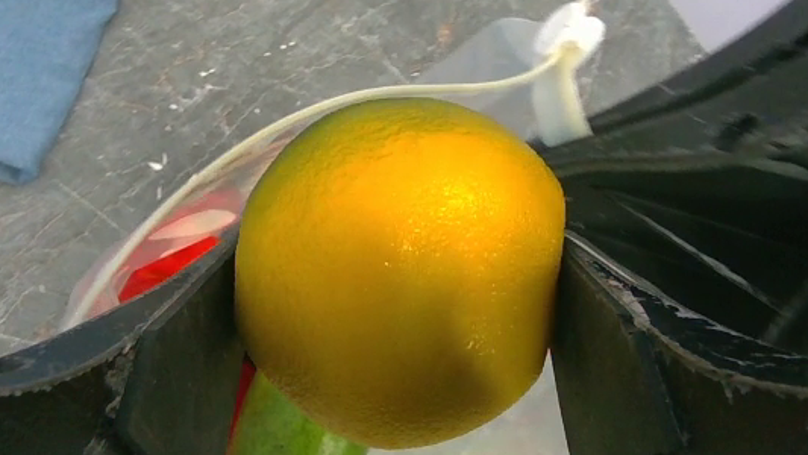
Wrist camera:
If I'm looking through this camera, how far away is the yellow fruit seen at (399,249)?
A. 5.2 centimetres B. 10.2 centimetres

B

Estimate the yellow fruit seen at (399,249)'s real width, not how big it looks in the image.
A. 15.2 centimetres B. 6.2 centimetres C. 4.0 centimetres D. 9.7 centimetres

B

